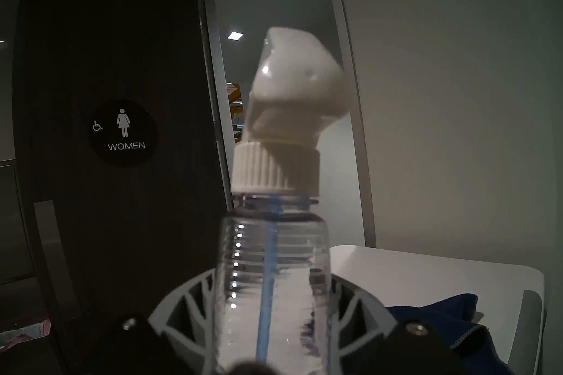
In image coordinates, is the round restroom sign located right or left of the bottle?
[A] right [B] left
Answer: B
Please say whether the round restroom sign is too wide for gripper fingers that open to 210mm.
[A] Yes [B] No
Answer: A
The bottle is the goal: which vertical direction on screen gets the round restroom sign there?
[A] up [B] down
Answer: B
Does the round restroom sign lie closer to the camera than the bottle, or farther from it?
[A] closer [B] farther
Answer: B
